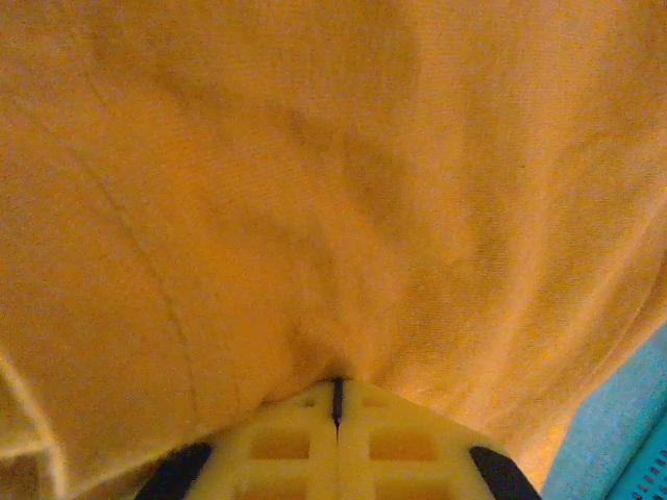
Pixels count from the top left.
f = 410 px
[INFO] lens-to-spot at pixel column 255, row 85 distance (cm): 6
[INFO] Euclidean the spot at pixel column 476, row 299–the spot at pixel column 413, row 90 (cm): 6
[INFO] point-to-point distance the spot at pixel column 511, row 254–the spot at pixel column 310, row 243 (cm): 6
[INFO] distance from camera to the spot at pixel column 413, row 90 (cm): 7
[INFO] the spot at pixel column 511, row 254 range from camera (cm): 10
[INFO] distance to the spot at pixel column 476, row 299 minus distance to the spot at pixel column 226, row 54 (cm): 5
